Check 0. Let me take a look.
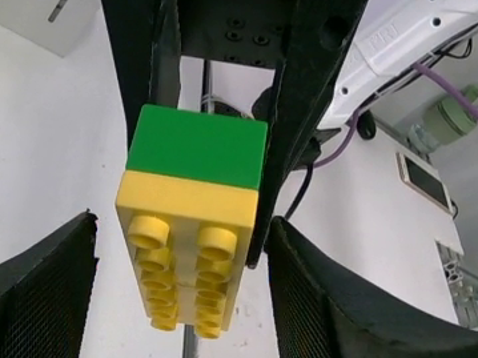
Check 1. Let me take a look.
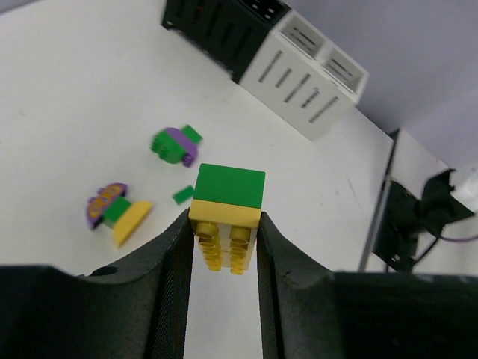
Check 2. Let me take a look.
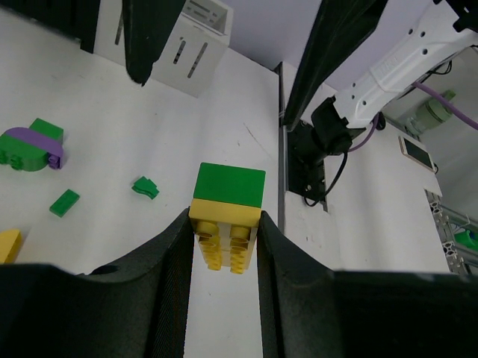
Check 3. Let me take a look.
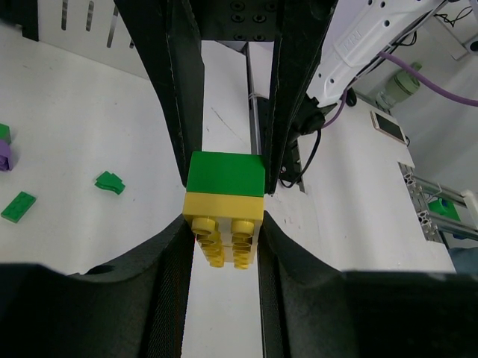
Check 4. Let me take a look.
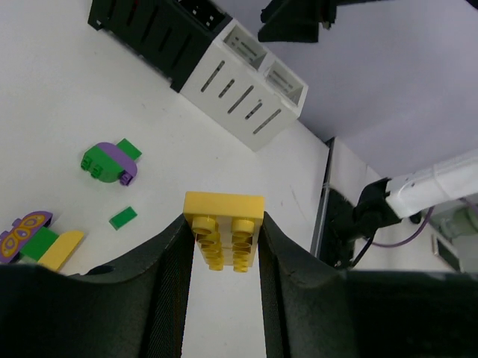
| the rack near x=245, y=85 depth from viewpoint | 19.3 inches |
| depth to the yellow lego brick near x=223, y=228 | 5.0 inches |
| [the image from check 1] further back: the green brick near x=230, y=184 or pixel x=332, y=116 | Pixel x=332, y=116 |
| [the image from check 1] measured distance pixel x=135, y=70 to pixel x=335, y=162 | 16.5 inches |
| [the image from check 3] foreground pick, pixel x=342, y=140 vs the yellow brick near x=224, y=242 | The yellow brick near x=224, y=242 |
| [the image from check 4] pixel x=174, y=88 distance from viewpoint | 21.2 inches |
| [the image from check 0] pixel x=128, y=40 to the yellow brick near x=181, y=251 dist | 2.4 inches |
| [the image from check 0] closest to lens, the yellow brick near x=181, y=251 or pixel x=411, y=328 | Pixel x=411, y=328 |
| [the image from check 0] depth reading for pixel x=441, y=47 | 18.5 inches |
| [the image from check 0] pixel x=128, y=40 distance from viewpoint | 5.7 inches |
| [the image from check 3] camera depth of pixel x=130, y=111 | 18.1 inches |
